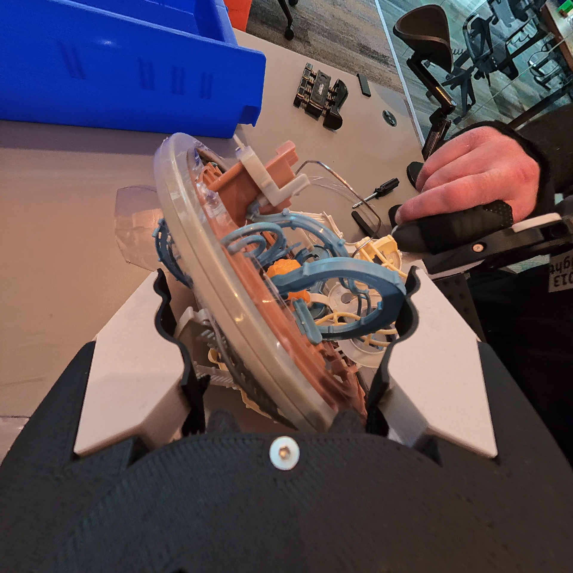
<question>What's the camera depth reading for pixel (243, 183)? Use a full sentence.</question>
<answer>The range from the camera to pixel (243, 183) is 11 centimetres.</answer>
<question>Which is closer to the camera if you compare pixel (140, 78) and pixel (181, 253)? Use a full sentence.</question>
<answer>Comparing pixel (140, 78) with pixel (181, 253), the nearer to the camera is pixel (181, 253).</answer>
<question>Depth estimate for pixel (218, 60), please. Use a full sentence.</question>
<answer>In this image, the depth of pixel (218, 60) is roughly 19 centimetres.</answer>
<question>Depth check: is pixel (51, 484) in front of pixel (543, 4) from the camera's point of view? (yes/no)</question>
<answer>yes</answer>
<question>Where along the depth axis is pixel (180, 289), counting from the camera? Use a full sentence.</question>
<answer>The distance from the camera to pixel (180, 289) is 22 centimetres.</answer>
